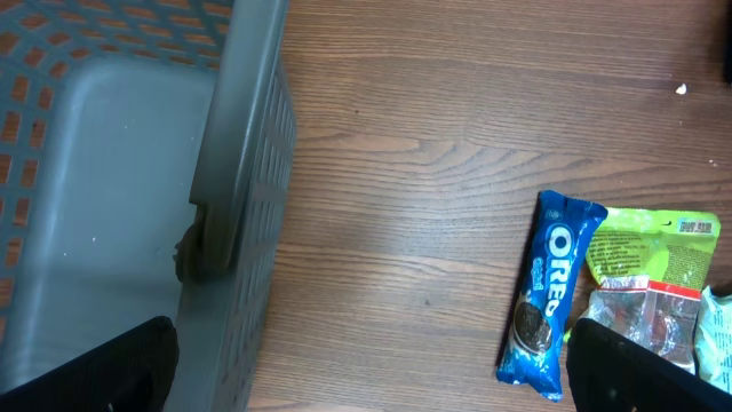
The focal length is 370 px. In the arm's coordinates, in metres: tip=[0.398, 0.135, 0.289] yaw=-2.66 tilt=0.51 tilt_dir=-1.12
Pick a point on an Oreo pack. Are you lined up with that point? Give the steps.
Oreo pack: at (570, 216)
Spot straight below the gripper: (360, 253)
Offset right in the image ≈ 0.206 m
Offset up in the image ≈ 0.040 m
Image right, in the arm's axes = (cos(yaw), sin(yaw)) = (cos(-2.66), sin(-2.66)) = (-0.886, -0.463)
Image up, in the arm's axes = (-sin(yaw), cos(yaw)) = (0.463, -0.886)
Move = offset right × image right + offset up × image up = 0.206 × (-0.886, -0.463) + 0.040 × (0.463, -0.886) = (-0.164, -0.131) m
Target = tip + move = (0.398, 0.135) + (-0.164, -0.131) = (0.234, 0.004) m
Length of the move = √((-0.164)² + (-0.131)²) = 0.210 m
Lined up (within 0.02 m)? 0.210 ≥ 0.02, so no
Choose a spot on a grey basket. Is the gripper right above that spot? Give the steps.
Grey basket: at (149, 118)
Spot straight below the gripper: (360, 253)
Offset right in the image ≈ -0.221 m
Offset up in the image ≈ 0.138 m
Image right, in the arm's axes = (cos(yaw), sin(yaw)) = (cos(-2.66), sin(-2.66)) = (-0.886, -0.463)
Image up, in the arm's axes = (-sin(yaw), cos(yaw)) = (0.463, -0.886)
Move = offset right × image right + offset up × image up = -0.221 × (-0.886, -0.463) + 0.138 × (0.463, -0.886) = (0.260, -0.020) m
Target = tip + move = (0.398, 0.135) + (0.260, -0.020) = (0.658, 0.115) m
Length of the move = √(0.260² + (-0.020)²) = 0.261 m
Lined up (within 0.02 m)? 0.261 ≥ 0.02, so no
